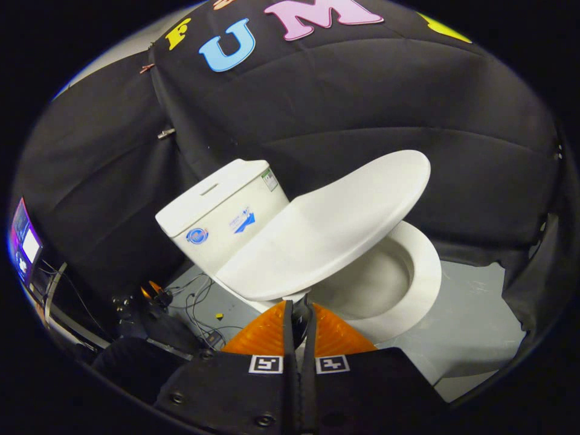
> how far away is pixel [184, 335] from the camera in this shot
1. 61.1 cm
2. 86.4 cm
1
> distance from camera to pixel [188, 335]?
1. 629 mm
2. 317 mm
1
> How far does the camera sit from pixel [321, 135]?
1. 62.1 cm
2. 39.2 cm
1
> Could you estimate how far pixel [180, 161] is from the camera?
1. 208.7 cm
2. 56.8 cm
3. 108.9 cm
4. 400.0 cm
3
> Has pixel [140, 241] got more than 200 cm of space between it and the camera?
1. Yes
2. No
2
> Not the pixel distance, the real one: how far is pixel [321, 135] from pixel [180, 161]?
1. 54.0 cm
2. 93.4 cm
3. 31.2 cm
2
